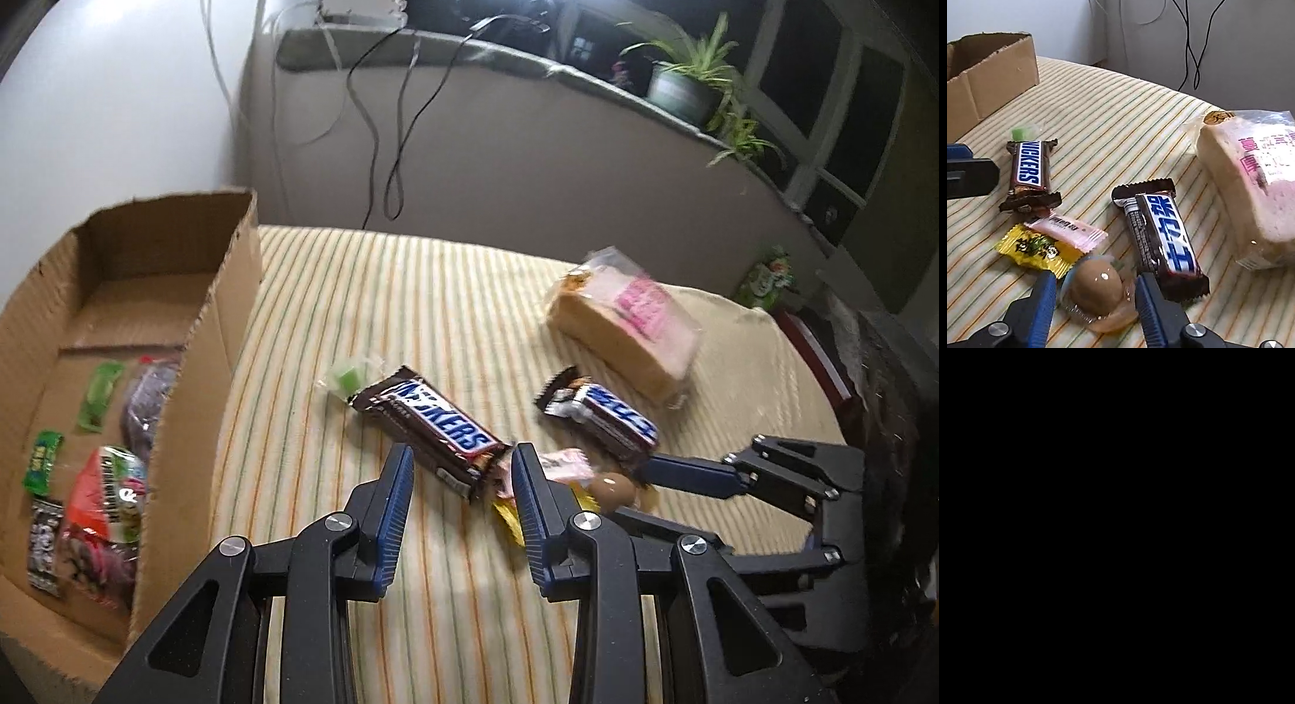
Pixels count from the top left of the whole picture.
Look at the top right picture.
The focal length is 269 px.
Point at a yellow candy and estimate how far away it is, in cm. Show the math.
Position in the image: (1036, 252)
Edge pixels: (1031, 269), (1046, 235)
Size in the image = sqrt((1046 - 1031)^2 + (269 - 235)^2) = 37 px
Actual size ≈ 2.2 cm
Distance from the camera = focal length * actual size / size in the image = 269 * 2.2 / 37 = 16.0 cm
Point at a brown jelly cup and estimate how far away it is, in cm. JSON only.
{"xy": [1097, 289], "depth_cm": 12.9}
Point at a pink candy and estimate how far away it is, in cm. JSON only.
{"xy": [1067, 229], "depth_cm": 15.3}
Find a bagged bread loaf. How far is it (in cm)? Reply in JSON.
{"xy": [1272, 189], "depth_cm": 13.4}
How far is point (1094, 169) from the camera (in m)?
0.20
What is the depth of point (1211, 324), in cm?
12.3
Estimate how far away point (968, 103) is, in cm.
22.1
